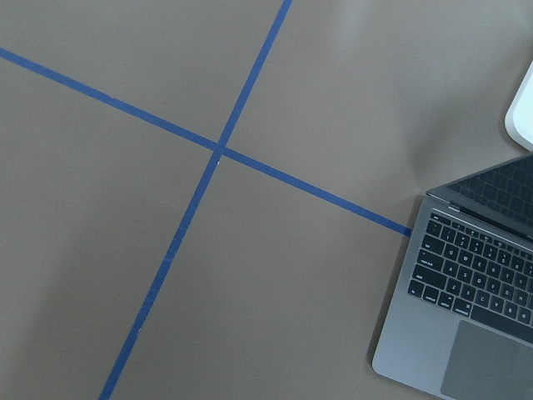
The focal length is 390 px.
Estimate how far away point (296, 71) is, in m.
0.472
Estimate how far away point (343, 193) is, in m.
0.458
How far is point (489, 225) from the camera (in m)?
0.472
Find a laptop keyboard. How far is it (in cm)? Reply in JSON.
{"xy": [469, 272], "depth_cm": 45.6}
